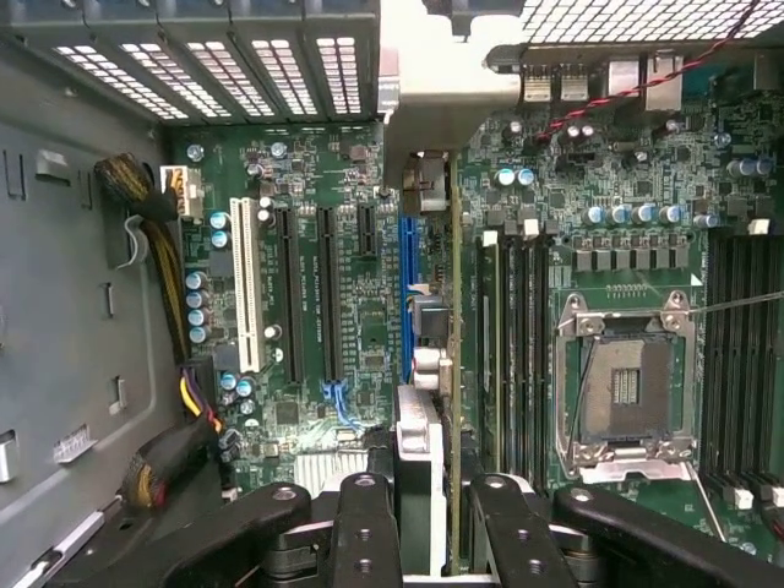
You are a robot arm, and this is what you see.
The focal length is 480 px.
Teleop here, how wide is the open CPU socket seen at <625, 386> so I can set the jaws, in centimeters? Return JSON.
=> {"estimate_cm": 8}
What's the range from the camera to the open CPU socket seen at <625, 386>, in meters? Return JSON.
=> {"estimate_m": 0.26}
